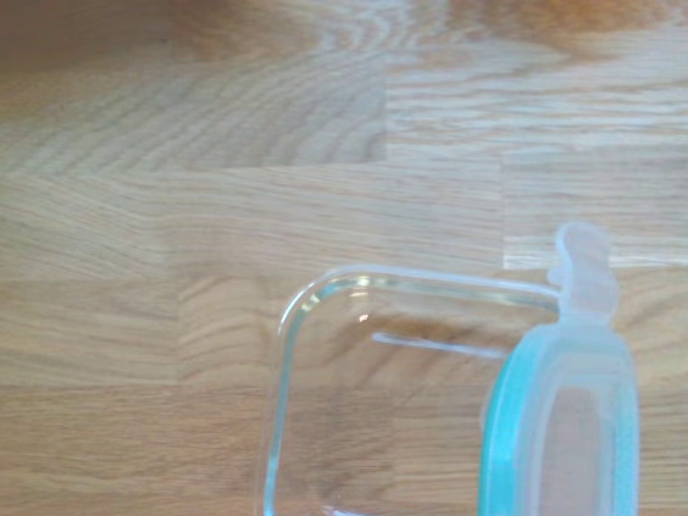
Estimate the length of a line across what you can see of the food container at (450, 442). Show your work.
Actual span ≈ 15.7 cm
Edge pixels: (271, 403), (636, 403)
Apparent span = 636 − 271 = 365 px
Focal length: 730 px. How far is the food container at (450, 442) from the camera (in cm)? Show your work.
Depth = focal length × actual span ÷ apparent span = 730 × 15.7 ÷ 365 = 31.4 cm
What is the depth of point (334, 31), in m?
0.34
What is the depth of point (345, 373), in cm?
33.0
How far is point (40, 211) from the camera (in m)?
0.36
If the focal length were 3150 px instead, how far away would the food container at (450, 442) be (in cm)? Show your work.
Depth = focal length × actual span ÷ apparent span = 3150 × 15.7 ÷ 365 = 135.5 cm
